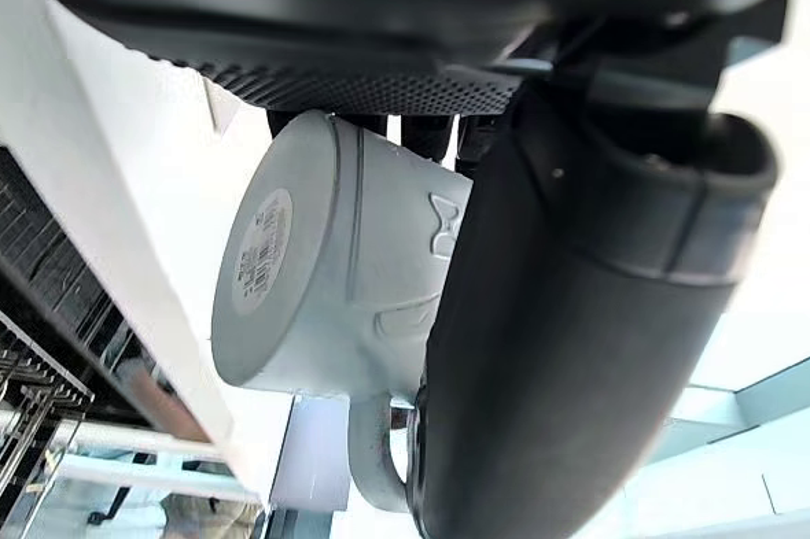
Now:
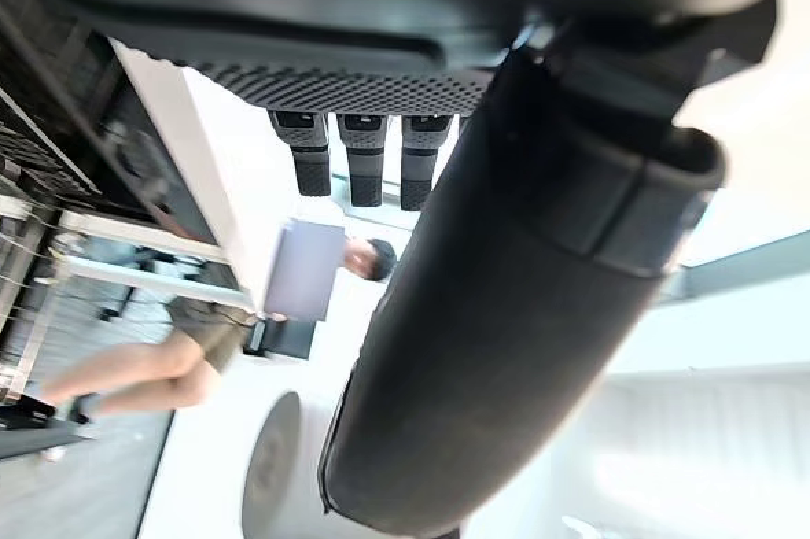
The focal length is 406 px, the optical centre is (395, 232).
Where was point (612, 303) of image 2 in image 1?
on the gripper
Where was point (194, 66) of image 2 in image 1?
on the gripper
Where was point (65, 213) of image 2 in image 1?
[54, 425]
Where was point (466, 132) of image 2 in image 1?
on the gripper
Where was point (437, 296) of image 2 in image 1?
on the gripper
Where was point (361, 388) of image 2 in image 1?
on the gripper
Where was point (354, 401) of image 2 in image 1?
on the gripper
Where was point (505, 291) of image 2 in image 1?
on the gripper
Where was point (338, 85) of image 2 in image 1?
on the gripper
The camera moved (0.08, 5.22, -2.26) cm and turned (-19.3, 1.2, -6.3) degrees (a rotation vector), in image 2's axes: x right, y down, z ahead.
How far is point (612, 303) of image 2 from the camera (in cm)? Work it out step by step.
Match in image 1: it moves with the camera, so can't triangulate
Estimated depth ≈ 5.3 cm
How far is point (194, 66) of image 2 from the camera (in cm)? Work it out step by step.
Match in image 1: it moves with the camera, so can't triangulate
Estimated depth ≈ 6.2 cm
